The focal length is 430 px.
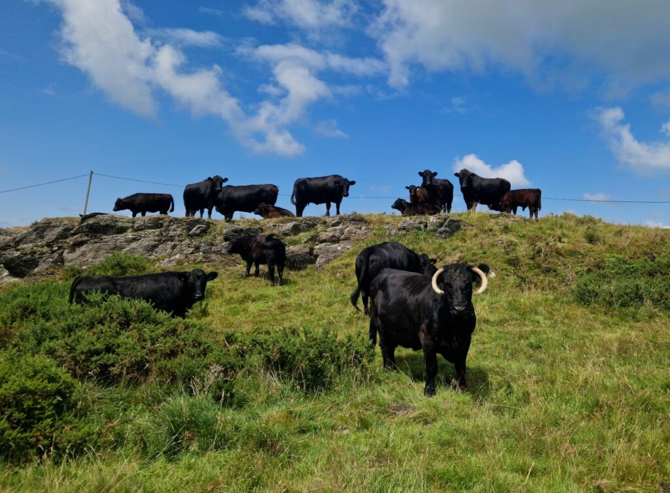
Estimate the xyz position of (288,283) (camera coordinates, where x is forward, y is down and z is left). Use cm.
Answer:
(1709, 146, 184)

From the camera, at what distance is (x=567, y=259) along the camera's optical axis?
15312 mm

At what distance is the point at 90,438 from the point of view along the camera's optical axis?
406cm

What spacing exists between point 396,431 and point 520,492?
1.36 meters

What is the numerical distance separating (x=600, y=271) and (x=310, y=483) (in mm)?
13766

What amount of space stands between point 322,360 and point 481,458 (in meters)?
2.80

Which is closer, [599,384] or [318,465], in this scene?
[318,465]

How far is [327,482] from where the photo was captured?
133 inches

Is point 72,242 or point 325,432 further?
point 72,242

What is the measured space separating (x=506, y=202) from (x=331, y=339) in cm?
2414

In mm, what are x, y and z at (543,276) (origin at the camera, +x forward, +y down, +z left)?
(14258, 979, -6854)

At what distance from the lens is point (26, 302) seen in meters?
10.6

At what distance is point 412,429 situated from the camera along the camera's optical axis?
4.57 metres

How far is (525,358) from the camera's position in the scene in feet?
24.7

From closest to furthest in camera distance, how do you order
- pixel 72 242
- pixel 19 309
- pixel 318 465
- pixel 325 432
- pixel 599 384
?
1. pixel 318 465
2. pixel 325 432
3. pixel 599 384
4. pixel 19 309
5. pixel 72 242

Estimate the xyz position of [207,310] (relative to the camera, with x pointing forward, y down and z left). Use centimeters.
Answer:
(1289, 190, 380)

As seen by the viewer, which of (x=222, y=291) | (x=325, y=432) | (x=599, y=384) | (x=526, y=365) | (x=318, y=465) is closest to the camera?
(x=318, y=465)

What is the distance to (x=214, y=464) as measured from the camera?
12.6 ft

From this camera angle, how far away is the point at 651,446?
13.2 feet

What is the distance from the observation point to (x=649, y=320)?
395 inches

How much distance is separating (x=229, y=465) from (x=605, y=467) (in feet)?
10.7

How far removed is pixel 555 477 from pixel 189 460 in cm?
319

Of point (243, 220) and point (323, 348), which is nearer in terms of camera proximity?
point (323, 348)
